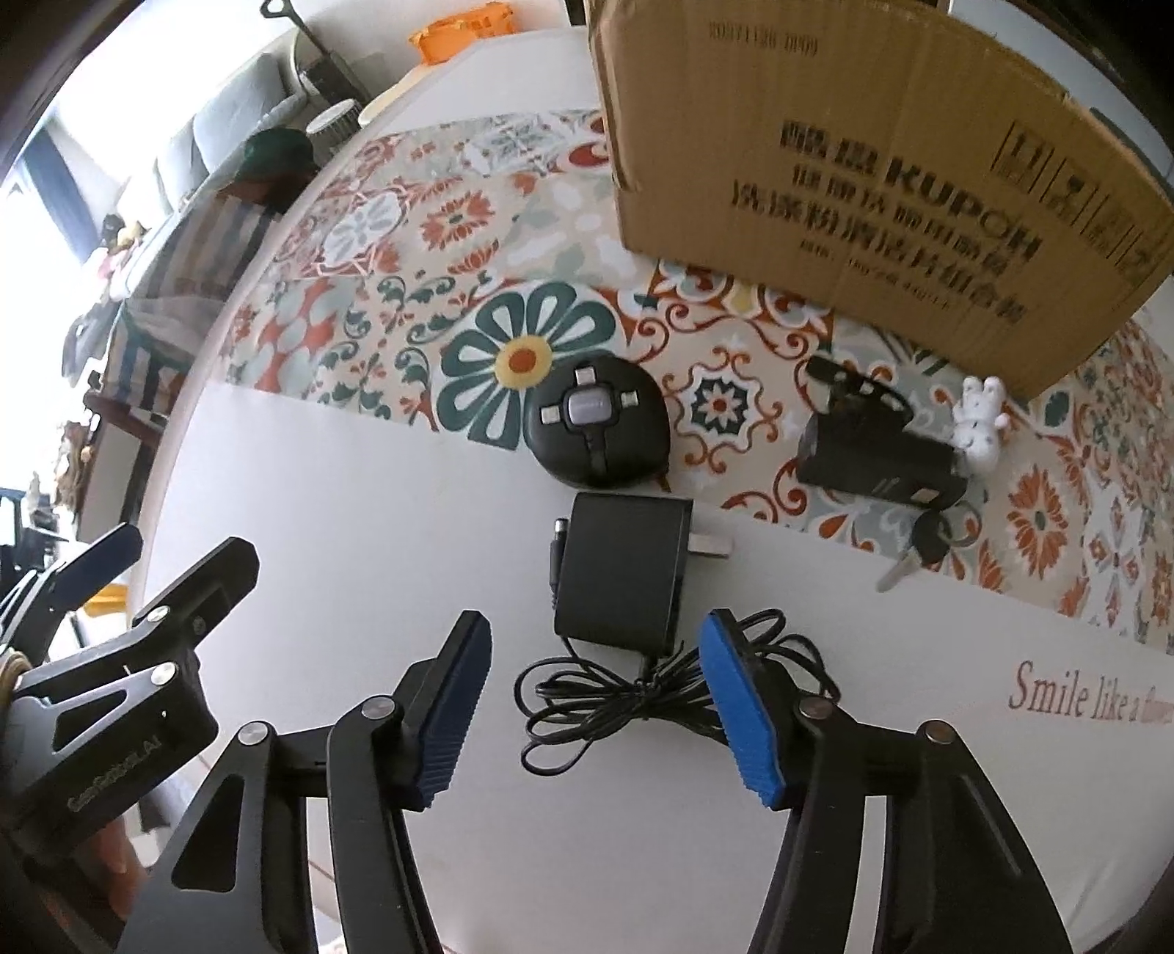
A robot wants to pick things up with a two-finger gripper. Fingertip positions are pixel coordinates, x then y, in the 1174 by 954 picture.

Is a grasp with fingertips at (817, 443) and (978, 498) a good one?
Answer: No

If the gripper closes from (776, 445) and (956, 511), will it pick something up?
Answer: Yes

